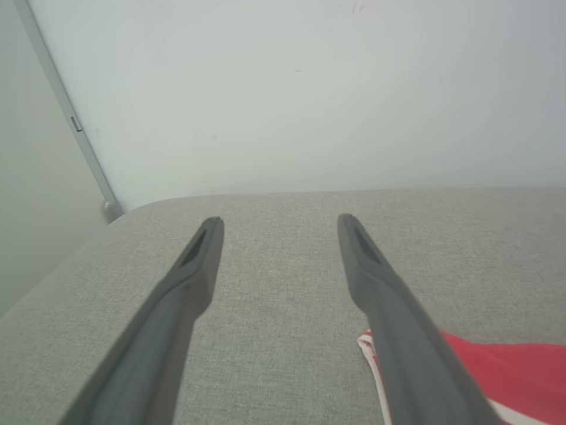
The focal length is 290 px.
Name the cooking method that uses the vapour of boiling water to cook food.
Steaming

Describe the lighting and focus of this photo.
The lighting is soft and even, with the image slightly hazy and the gripper fingers a little blurred.

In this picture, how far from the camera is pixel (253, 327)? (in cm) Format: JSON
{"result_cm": 24.5}

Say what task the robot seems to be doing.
Probably handling or folding cloth

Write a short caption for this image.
Robot gripper above a grey surface with red and white fabric

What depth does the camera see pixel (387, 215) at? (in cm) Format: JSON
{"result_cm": 36.3}

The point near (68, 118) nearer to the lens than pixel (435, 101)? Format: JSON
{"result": false}

